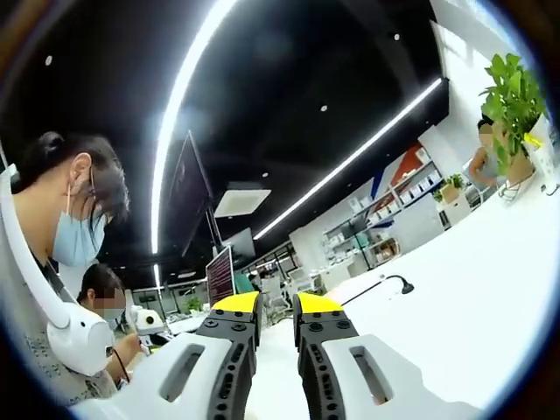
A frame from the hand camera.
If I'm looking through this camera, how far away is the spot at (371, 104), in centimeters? 240.6
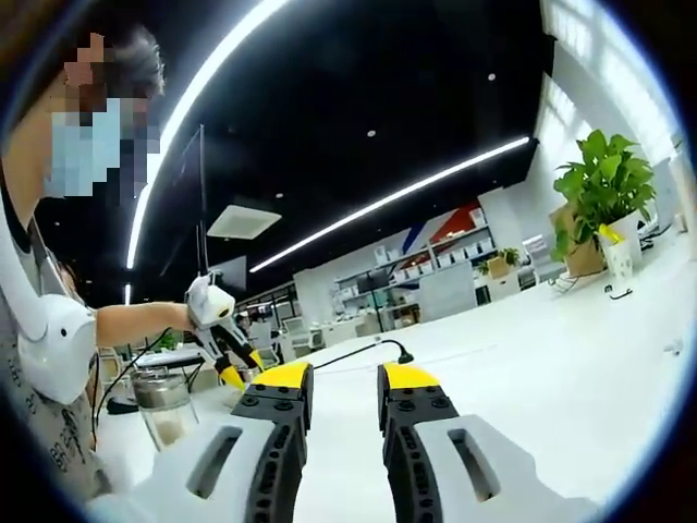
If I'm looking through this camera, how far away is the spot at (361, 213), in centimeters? 381.9
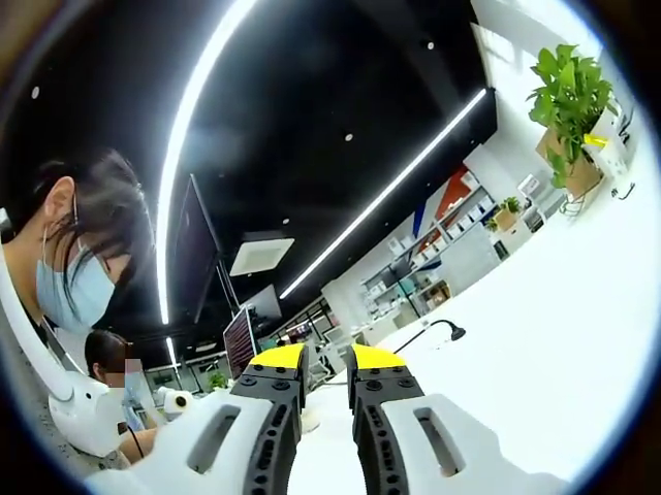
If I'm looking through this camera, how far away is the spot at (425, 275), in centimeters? 507.8
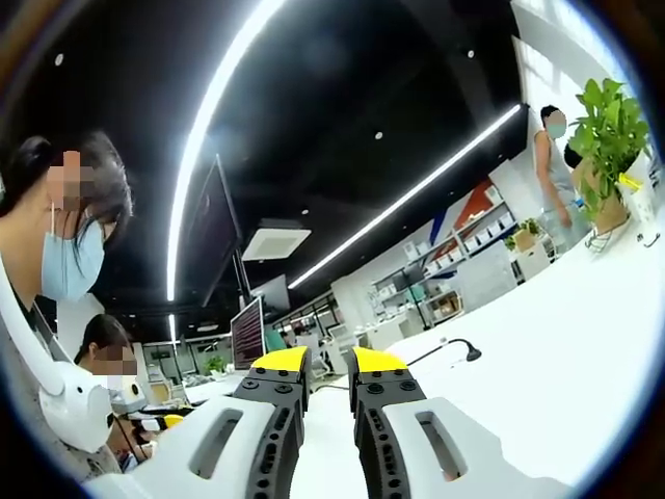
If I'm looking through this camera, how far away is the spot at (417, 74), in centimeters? 164.7
